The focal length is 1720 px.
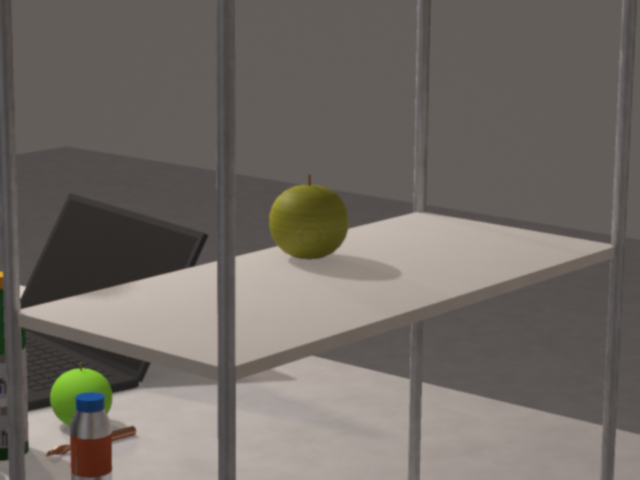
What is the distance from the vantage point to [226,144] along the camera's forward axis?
3.672ft

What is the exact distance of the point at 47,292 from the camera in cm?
236.1

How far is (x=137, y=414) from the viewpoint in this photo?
2.050 meters

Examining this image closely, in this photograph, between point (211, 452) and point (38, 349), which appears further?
point (38, 349)

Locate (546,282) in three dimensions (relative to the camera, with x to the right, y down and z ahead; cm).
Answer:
(73.7, 13.8, 561.2)

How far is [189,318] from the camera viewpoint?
1.283 metres

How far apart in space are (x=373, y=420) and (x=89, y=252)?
0.514m

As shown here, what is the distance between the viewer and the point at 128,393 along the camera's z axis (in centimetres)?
213.0

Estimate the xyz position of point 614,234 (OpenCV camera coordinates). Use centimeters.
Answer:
(26.2, -0.5, 153.2)

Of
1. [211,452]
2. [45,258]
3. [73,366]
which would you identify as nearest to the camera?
[211,452]

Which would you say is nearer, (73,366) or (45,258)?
(73,366)

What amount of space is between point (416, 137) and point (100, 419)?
1.479ft

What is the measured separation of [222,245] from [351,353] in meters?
3.674

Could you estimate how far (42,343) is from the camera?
2296mm

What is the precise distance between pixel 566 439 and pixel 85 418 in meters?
0.560

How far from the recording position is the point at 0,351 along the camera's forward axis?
1.863 m

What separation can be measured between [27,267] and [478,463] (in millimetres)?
4025

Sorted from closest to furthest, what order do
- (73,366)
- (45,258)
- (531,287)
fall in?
(73,366), (45,258), (531,287)

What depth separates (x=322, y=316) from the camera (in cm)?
129.2

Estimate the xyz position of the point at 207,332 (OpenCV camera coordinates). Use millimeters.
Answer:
(-81, 67, 1246)

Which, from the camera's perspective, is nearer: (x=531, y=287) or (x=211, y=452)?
(x=211, y=452)

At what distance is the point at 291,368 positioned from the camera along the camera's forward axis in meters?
2.240

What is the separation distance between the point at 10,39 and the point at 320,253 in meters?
0.343
